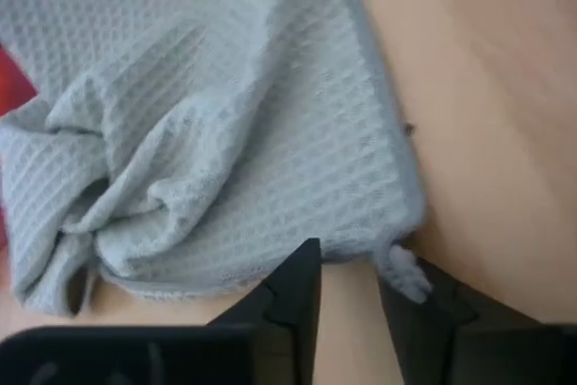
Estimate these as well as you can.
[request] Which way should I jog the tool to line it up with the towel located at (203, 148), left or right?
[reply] left
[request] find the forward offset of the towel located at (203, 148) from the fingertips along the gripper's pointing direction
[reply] about 4.4 cm
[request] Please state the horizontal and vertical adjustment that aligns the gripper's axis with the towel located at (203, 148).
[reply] left 5.8 cm / up 2.5 cm
